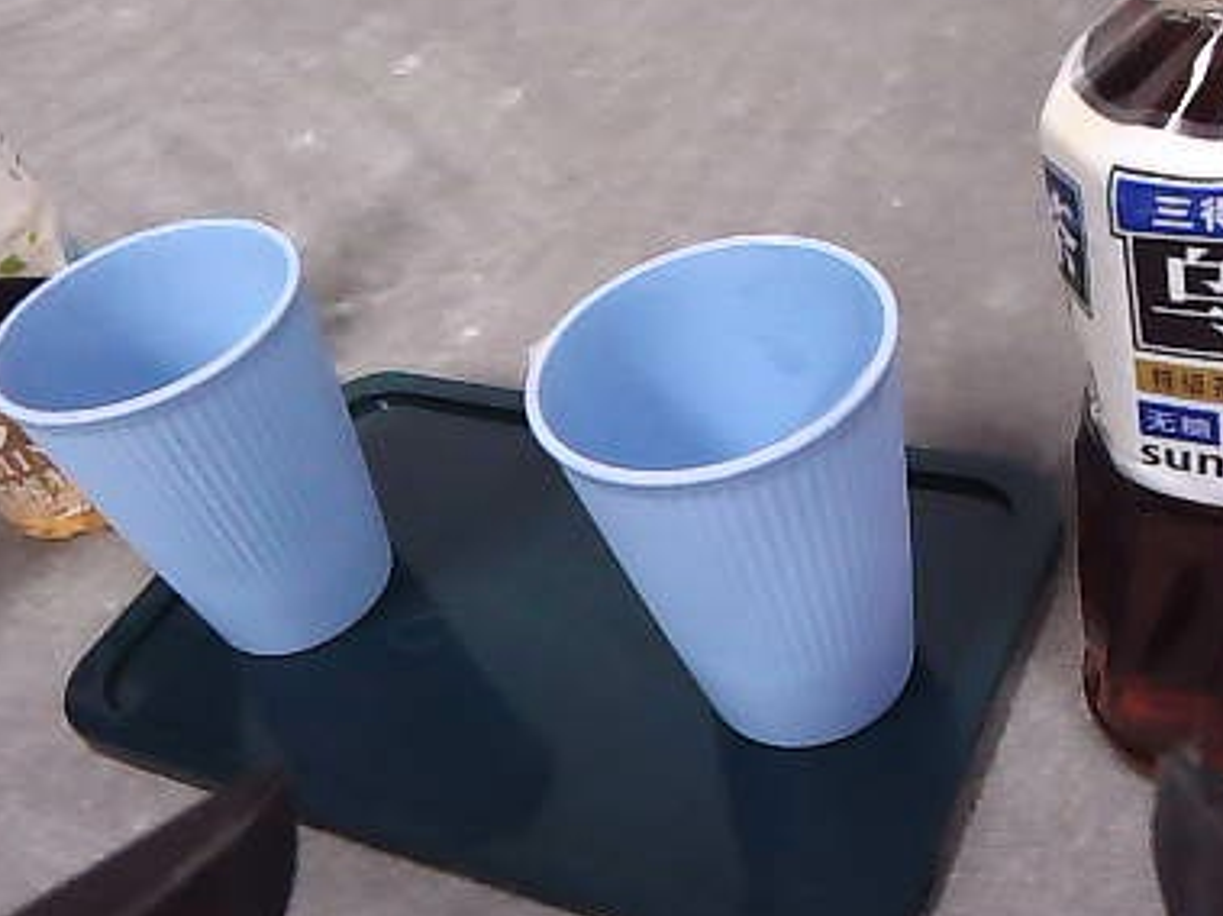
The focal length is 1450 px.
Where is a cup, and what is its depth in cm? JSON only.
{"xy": [227, 472], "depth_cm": 37.2}
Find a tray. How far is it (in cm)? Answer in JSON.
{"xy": [508, 730], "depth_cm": 38.8}
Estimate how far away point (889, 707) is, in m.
0.36
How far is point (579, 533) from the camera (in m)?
0.44
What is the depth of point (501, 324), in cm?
53.3
